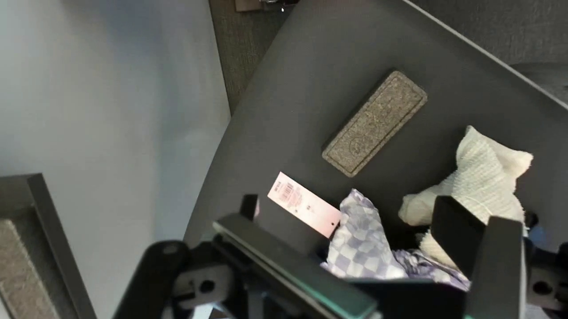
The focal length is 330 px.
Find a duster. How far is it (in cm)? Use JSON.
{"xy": [375, 124], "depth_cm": 38.5}
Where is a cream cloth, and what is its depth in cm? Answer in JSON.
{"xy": [483, 177], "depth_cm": 34.2}
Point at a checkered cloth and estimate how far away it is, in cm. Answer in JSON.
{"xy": [361, 244], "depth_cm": 37.8}
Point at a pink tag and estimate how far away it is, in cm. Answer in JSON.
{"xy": [305, 205], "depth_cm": 44.4}
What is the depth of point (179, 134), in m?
0.766
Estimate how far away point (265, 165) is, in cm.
43.9
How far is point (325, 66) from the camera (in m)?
0.383
